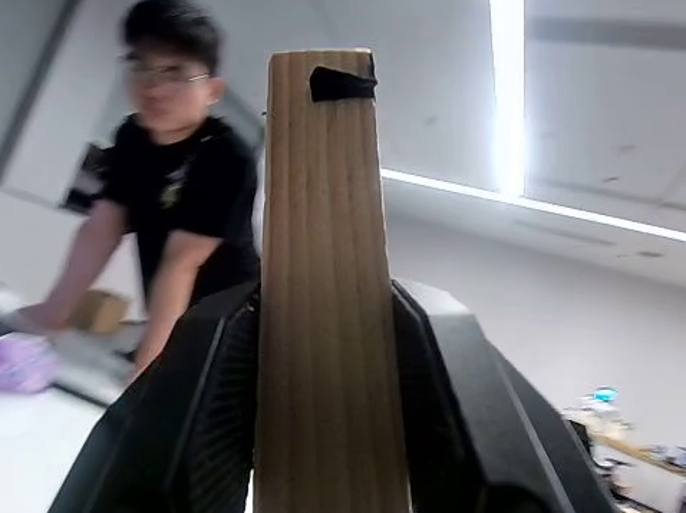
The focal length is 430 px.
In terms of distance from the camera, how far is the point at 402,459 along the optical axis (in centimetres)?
7.8

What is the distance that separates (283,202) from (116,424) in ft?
0.184

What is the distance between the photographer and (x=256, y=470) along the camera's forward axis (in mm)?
77

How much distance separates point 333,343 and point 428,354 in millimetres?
23

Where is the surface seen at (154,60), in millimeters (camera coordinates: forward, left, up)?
(837, 370, 383)

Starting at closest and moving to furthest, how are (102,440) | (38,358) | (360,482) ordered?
(102,440), (360,482), (38,358)

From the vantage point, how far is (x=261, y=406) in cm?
8.1

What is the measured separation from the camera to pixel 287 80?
0.113m

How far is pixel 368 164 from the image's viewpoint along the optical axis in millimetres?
103

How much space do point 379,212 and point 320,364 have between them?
36 mm

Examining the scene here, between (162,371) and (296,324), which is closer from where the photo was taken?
(162,371)

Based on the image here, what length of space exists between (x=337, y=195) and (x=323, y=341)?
0.110 ft

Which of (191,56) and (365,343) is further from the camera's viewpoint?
(191,56)

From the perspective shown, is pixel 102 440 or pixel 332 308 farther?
pixel 332 308

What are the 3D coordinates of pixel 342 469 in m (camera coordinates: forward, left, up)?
(0.077, 0.000, -0.038)

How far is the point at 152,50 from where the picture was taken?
831 millimetres

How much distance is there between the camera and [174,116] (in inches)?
35.46

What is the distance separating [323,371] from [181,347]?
1.08 inches

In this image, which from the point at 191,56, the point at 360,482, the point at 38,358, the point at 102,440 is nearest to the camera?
the point at 102,440

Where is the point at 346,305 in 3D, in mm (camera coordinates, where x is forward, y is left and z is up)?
(87, -1, -10)

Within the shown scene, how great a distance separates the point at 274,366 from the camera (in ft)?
0.274

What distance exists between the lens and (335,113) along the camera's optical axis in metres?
0.110
